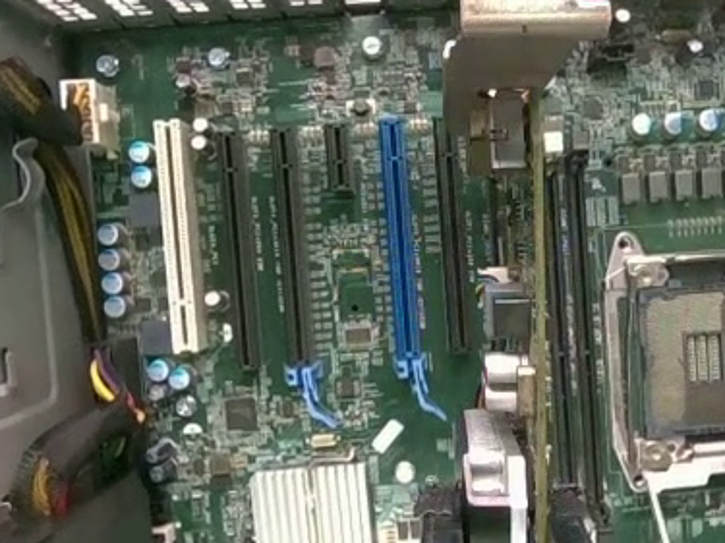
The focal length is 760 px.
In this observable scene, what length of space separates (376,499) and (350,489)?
0.44 inches

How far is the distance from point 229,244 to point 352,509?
11.2 cm

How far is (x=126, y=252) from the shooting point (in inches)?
11.86

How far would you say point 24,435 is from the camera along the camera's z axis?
25.5 centimetres

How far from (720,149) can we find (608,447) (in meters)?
0.125

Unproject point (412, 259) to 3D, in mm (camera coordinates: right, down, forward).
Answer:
(20, -4, 292)

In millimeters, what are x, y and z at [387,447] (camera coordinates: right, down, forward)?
(10, 68, 296)

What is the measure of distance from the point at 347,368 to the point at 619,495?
0.119 m

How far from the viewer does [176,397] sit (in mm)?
302

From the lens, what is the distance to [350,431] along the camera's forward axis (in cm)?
29.7

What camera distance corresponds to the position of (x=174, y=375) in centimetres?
29.7

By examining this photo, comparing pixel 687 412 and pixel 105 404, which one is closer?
pixel 105 404

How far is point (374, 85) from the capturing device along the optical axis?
295mm

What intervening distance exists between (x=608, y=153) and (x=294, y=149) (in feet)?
0.396

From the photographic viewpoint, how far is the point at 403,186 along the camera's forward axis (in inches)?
11.45

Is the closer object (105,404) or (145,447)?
(105,404)

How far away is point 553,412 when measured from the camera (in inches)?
11.41

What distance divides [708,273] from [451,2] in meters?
0.144

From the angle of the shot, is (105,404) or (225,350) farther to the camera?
(225,350)

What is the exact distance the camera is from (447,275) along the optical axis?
0.291 m

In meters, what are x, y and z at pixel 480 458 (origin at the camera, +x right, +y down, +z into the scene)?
(0.022, 0.035, 0.141)
